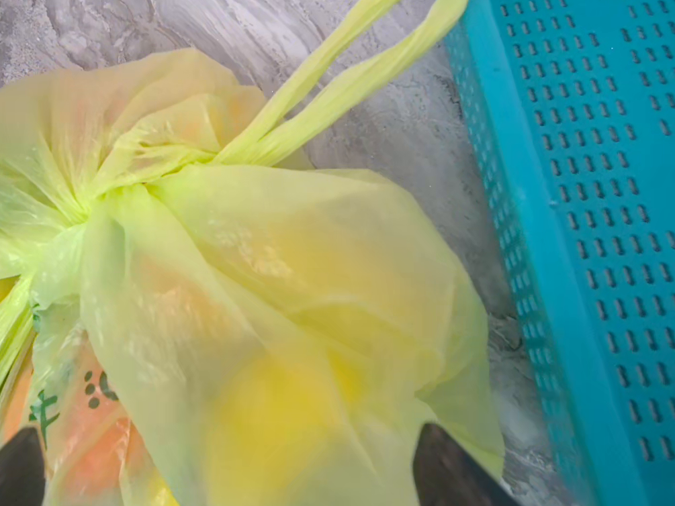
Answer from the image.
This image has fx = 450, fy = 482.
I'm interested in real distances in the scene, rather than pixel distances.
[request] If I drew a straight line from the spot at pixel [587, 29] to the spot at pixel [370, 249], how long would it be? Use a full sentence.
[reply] A straight line from the spot at pixel [587, 29] to the spot at pixel [370, 249] would be 260 mm long.
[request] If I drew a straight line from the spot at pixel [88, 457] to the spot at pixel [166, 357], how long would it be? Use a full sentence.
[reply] A straight line from the spot at pixel [88, 457] to the spot at pixel [166, 357] would be 67 mm long.
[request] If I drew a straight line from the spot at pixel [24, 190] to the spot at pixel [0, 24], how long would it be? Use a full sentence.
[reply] A straight line from the spot at pixel [24, 190] to the spot at pixel [0, 24] would be 249 mm long.
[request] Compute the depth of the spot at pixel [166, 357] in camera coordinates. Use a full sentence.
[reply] The spot at pixel [166, 357] has a depth from the camera of 135 mm.
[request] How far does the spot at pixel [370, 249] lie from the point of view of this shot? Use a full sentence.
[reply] From the viewpoint of this photo, the spot at pixel [370, 249] is 150 mm away.
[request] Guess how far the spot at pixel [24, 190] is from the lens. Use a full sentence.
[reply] Measured from the camera, the spot at pixel [24, 190] is 150 mm away.
